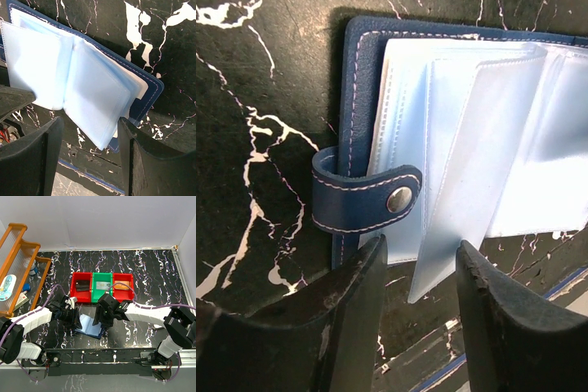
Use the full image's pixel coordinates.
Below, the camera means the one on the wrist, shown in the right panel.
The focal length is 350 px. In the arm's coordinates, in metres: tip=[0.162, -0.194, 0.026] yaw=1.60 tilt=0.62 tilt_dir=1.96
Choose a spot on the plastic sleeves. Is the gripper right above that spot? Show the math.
Plastic sleeves: at (542, 139)
Spot straight below the gripper: (418, 241)
Error right in the image ≈ 0.060 m
Error up in the image ≈ 0.033 m
Image right, in the arm's axes = (cos(yaw), sin(yaw)) = (cos(1.60), sin(1.60)) = (-0.029, 1.000)
Image up, in the arm's axes = (-sin(yaw), cos(yaw)) = (-1.000, -0.029)
Move = error right · image right + error up · image up = 0.060 · (-0.029, 1.000) + 0.033 · (-1.000, -0.029) = (-0.035, 0.059) m
Goal = tip + move = (0.162, -0.194) + (-0.035, 0.059) = (0.127, -0.135) m
Length of the move = √((-0.035)² + 0.059²) = 0.069 m
Lined up (within 0.02 m)? 0.069 ≥ 0.02, so no
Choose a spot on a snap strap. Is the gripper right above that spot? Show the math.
Snap strap: at (366, 200)
Spot straight below the gripper: (418, 241)
Error right in the image ≈ -0.025 m
Error up in the image ≈ 0.042 m
Image right, in the arm's axes = (cos(yaw), sin(yaw)) = (cos(1.60), sin(1.60)) = (-0.029, 1.000)
Image up, in the arm's axes = (-sin(yaw), cos(yaw)) = (-1.000, -0.029)
Move = error right · image right + error up · image up = -0.025 · (-0.029, 1.000) + 0.042 · (-1.000, -0.029) = (-0.041, -0.026) m
Goal = tip + move = (0.162, -0.194) + (-0.041, -0.026) = (0.121, -0.220) m
Length of the move = √((-0.041)² + (-0.026)²) = 0.049 m
Lined up (within 0.02 m)? 0.049 ≥ 0.02, so no
